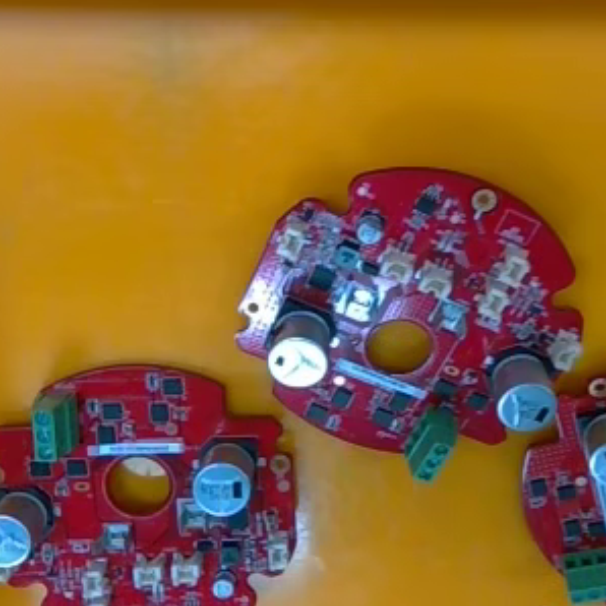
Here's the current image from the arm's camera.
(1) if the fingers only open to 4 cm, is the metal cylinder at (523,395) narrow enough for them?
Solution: Yes.
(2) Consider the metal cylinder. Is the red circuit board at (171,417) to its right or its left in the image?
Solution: left
